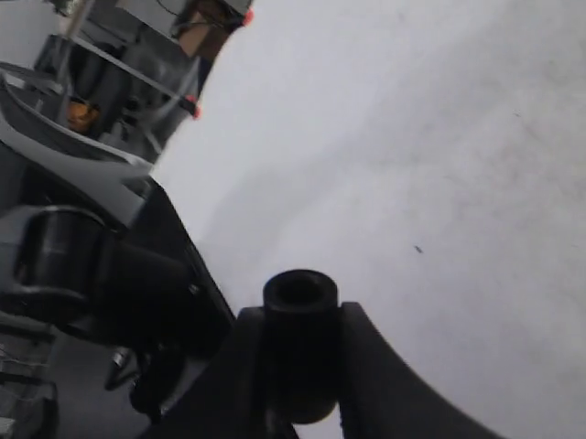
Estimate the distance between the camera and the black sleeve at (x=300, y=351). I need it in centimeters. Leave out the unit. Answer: 10.2
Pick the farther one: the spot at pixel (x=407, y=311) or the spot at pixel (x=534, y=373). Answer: spot at pixel (x=407, y=311)
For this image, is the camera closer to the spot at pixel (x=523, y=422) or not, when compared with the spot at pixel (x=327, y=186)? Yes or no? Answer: Yes
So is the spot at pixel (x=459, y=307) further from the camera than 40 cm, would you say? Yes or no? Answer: No
